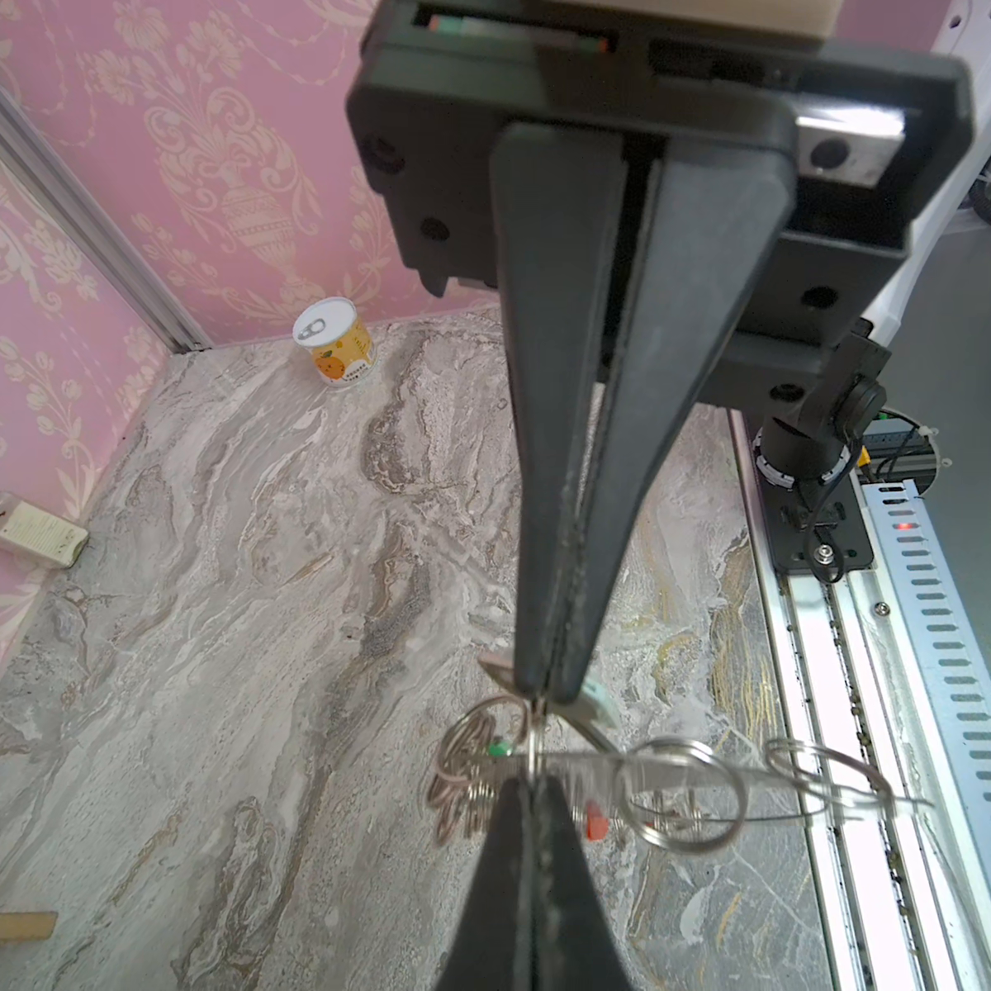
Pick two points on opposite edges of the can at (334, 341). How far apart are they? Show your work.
Physical size ≈ 6.7 cm
Edge pixels: (312, 359), (361, 321)
Apparent size = √((361 - 312)² + (359 - 321)²) = 62 px
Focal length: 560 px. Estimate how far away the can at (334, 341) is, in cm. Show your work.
Depth = focal length × physical size / apparent size = 560 × 6.7 / 62 = 60.5 cm
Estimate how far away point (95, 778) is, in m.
0.46
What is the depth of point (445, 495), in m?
0.54
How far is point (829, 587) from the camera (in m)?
0.42
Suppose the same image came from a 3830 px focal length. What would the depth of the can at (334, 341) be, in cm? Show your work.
Depth = focal length × physical size / apparent size = 3830 × 6.7 / 62 = 413.9 cm
